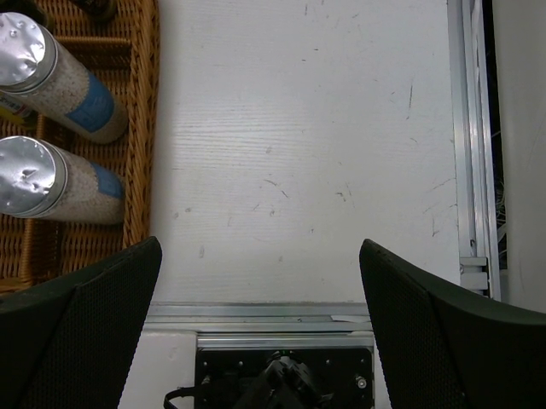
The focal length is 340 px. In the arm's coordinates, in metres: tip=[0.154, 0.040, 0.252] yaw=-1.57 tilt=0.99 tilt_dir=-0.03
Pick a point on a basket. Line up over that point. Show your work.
Basket: pixel (40, 250)
Where the gripper would land: (259, 245)
Error right in the image ~ -0.225 m
Error up in the image ~ -0.007 m
Image right, in the arm's axes = (cos(yaw), sin(yaw)) = (cos(-1.57), sin(-1.57)) = (0.001, -1.000)
Image up, in the arm's axes = (-sin(yaw), cos(yaw)) = (1.000, 0.001)
Move = error right * image right + error up * image up = -0.225 * (0.001, -1.000) + (-0.007) * (1.000, 0.001) = (-0.007, 0.225) m
Goal = tip + move = (0.154, 0.040) + (-0.007, 0.225) = (0.147, 0.265) m
Length of the move = sqrt((-0.007)**2 + 0.225**2) = 0.225 m
Lined up to begin with (within 0.02 m)? 0.225 >= 0.02, so no
